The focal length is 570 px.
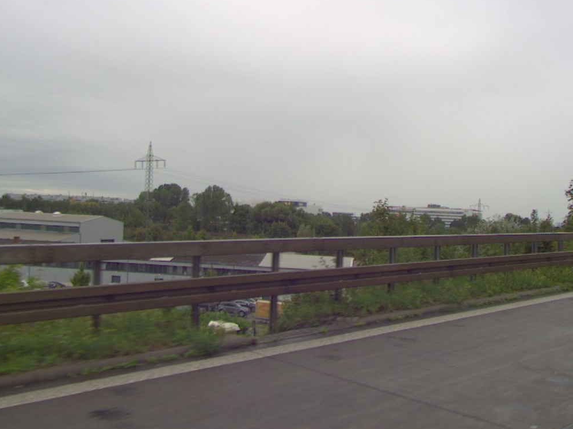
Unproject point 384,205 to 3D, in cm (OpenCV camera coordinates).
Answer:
(430, -37, 2514)

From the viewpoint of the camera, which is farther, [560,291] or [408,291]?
[560,291]

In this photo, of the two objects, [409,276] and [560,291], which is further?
[560,291]

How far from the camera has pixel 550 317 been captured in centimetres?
856

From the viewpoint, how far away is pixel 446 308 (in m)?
9.29

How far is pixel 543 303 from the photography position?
33.0 feet

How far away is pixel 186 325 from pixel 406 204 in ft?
92.0

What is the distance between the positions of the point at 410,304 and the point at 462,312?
0.80 metres

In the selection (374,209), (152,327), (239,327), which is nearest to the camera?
(374,209)

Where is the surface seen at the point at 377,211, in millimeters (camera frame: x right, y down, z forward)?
(3987, -155, 24935)

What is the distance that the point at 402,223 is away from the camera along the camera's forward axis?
80.3ft

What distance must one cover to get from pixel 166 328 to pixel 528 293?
165 ft

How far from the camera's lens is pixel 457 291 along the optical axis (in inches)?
386

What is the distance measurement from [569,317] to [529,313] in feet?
1.81

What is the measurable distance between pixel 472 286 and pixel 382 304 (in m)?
2.41

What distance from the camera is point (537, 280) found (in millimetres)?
11967

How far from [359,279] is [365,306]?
1.38 feet

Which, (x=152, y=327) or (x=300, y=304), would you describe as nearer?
(x=300, y=304)

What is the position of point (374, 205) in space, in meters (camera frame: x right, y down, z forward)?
(3.84, -0.38, 25.10)

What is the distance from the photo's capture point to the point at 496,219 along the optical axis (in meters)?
73.5

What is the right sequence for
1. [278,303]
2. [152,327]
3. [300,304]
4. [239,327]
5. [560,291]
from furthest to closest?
1. [152,327]
2. [239,327]
3. [560,291]
4. [300,304]
5. [278,303]

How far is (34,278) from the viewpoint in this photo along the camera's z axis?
11537 mm

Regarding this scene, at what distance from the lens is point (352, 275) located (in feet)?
28.5
